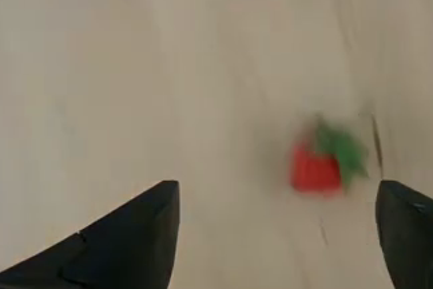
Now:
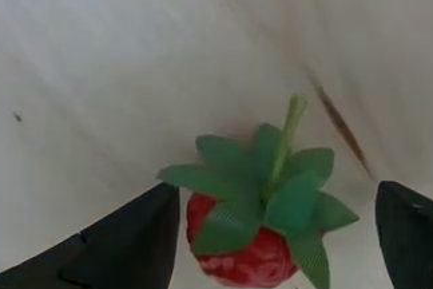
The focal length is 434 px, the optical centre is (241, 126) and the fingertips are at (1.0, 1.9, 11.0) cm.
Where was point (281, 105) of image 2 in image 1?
[345, 121]
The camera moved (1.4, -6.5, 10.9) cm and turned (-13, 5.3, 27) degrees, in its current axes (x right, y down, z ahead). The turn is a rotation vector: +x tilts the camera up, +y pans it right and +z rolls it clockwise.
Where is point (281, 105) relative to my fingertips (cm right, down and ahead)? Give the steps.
Match in image 1: (345, 121)
Lens distortion: small
Corrected for the turn = (345, 121) rotated by (13, -5.3, -27) degrees = (271, -14)
Parallax in y = -14 - 105 = -119 px
Pixels from centre = -14 - 126 = -140 px
Depth = (focal length * move down - pixels from centre * move ahead) / parallax = (434 * (-6.5) - (-140) * 10.9) / (-119) = (-2821 - (-1526)) / (-119) = -1295 / (-119) = 10.9 cm
Right of the camera = (x - centre x) * depth / focal length = (281 - 241) * 10.9 / 434 = 1.0 cm
Down from the camera = (y - centre y) * depth / focal length = (105 - 126) * 10.9 / 434 = -0.5 cm
From the fingertips = (right, down, depth) - fingertips = (1.0, -0.5, 10.9) - (1.0, 1.9, 11.0) = (0.0, -2.4, -0.1) cm
Would closing now pinch that exact spot? no
